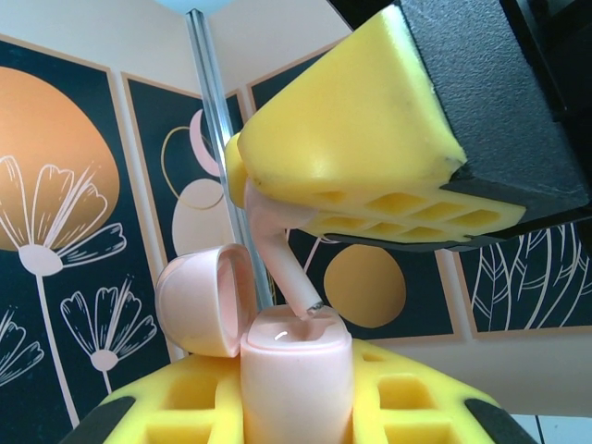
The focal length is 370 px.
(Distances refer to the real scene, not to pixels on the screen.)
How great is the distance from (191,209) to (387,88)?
73.6 cm

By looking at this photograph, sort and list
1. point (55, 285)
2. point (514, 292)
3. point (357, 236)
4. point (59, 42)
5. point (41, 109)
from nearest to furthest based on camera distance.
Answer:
point (357, 236)
point (55, 285)
point (41, 109)
point (59, 42)
point (514, 292)

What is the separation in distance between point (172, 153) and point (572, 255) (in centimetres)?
75.2

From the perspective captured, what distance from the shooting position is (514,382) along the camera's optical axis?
2.124 feet

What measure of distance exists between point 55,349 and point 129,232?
0.21 m

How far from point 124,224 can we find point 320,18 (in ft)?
1.86

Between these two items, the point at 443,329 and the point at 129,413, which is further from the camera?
the point at 443,329

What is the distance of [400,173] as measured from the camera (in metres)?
0.06

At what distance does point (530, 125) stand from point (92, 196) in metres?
0.63

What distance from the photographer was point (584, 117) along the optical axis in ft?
0.28

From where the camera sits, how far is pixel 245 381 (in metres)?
0.06

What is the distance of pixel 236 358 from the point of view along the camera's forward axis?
2.92 inches

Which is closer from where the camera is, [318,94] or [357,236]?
[318,94]

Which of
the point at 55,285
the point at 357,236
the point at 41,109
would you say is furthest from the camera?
the point at 41,109

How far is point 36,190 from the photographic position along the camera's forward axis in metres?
0.51

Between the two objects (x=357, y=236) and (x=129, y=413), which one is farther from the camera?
(x=357, y=236)

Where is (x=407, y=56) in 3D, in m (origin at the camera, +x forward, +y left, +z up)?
(0.063, -0.020, 0.029)

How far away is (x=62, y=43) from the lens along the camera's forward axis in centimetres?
58.9

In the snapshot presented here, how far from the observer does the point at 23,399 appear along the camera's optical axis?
0.44 meters

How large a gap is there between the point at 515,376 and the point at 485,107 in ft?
2.44

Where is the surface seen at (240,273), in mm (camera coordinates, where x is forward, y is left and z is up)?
(87, 13, -12)

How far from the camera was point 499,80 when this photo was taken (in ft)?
0.23

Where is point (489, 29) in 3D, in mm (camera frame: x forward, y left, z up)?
(73, -40, 40)
